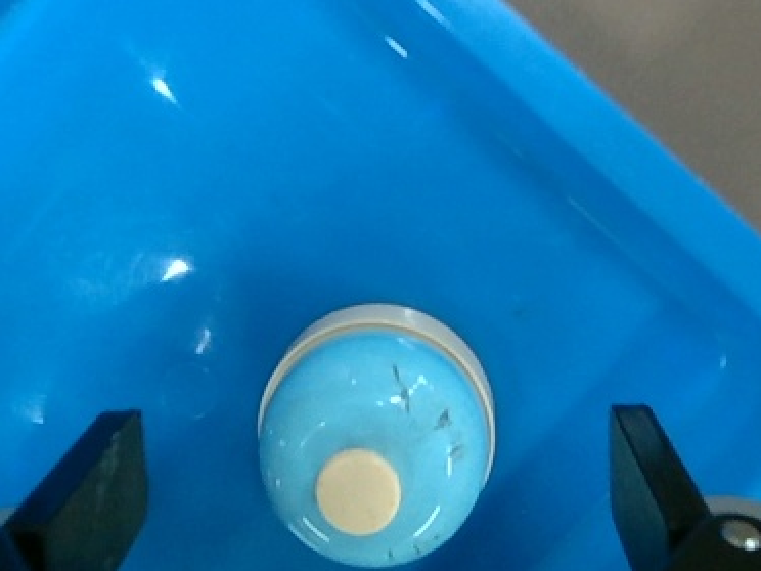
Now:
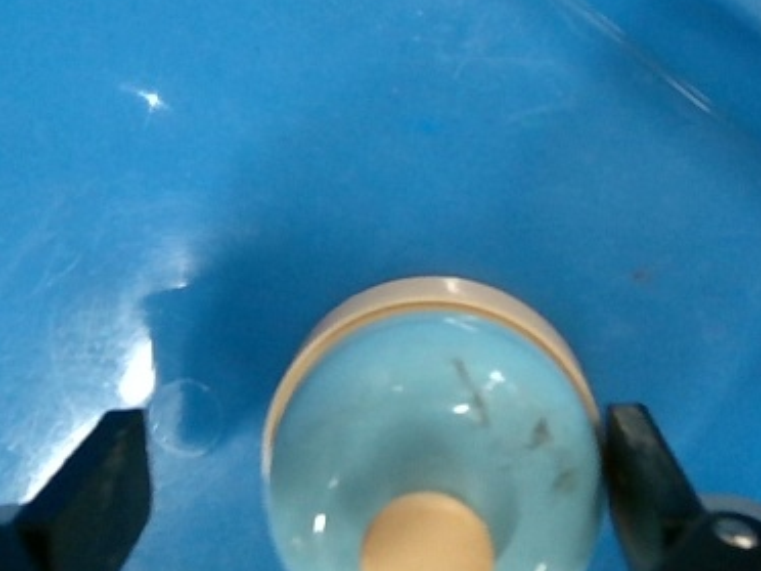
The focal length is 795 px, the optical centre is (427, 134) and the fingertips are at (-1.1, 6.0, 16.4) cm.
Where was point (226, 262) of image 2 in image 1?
[239, 281]
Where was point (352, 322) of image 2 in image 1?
[327, 333]
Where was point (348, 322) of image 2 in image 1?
[324, 333]
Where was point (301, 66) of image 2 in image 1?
[297, 149]
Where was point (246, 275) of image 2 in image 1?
[252, 291]
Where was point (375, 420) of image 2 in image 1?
[335, 401]
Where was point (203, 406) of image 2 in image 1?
[204, 383]
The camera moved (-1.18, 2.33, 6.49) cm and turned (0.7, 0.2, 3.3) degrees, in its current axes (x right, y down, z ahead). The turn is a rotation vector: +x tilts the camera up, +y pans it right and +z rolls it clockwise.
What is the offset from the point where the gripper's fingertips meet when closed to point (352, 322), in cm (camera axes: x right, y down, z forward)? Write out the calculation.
Match in image 1: (327, 333)
Lens distortion: small, but the shift is too small to rely on once the turn is undone
Depth by eye ≈ 14.8 cm
Right of the camera = (x − centre x) × depth ÷ focal length = (352 − 427) × 14.8 ÷ 795 = -1.4 cm
Down from the camera = (y − centre y) × depth ÷ focal length = (322 − 134) × 14.8 ÷ 795 = 3.5 cm
From the fingertips = (right, down, depth) − fingertips = (-1.4, 3.5, 14.8) − (-1.1, 6.0, 16.4) = (-0.3, -2.5, -1.6) cm
Between the fingers? no
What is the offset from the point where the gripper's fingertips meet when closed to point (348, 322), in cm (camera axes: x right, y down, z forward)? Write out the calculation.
Match in image 1: (324, 333)
Lens distortion: small, but the shift is too small to rely on once the turn is undone
Depth by eye ≈ 14.9 cm
Right of the camera = (x − centre x) × depth ÷ focal length = (348 − 427) × 14.9 ÷ 795 = -1.5 cm
Down from the camera = (y − centre y) × depth ÷ focal length = (322 − 134) × 14.9 ÷ 795 = 3.5 cm
From the fingertips = (right, down, depth) − fingertips = (-1.5, 3.5, 14.9) − (-1.1, 6.0, 16.4) = (-0.4, -2.5, -1.5) cm
Between the fingers? no
